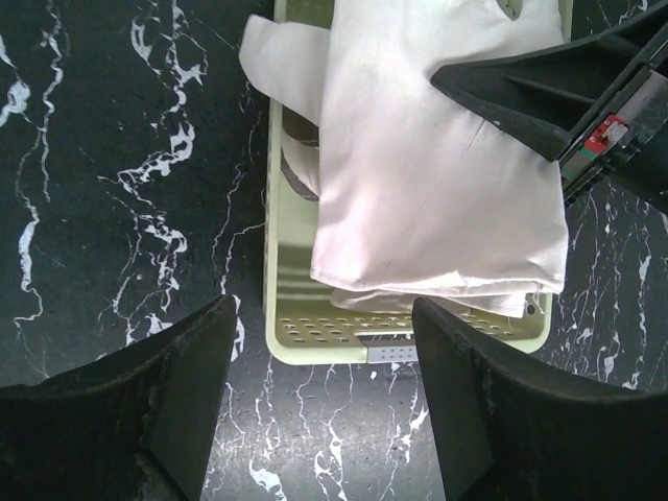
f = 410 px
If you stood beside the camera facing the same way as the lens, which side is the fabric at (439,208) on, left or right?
Right.
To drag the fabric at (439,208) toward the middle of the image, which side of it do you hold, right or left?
Left.
